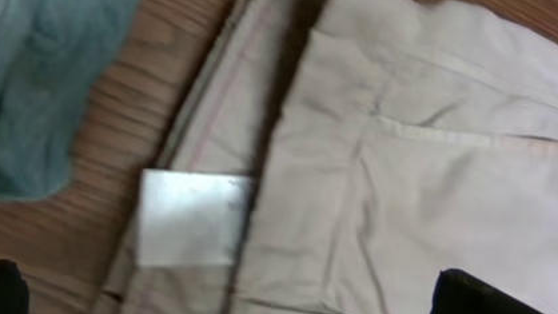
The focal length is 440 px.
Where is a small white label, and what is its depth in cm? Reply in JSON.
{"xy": [194, 205], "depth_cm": 20.4}
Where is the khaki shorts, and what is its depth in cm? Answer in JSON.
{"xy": [455, 152], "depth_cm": 24.2}
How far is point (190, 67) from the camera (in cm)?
20.8
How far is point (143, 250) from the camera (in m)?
0.198
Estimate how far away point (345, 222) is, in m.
0.224
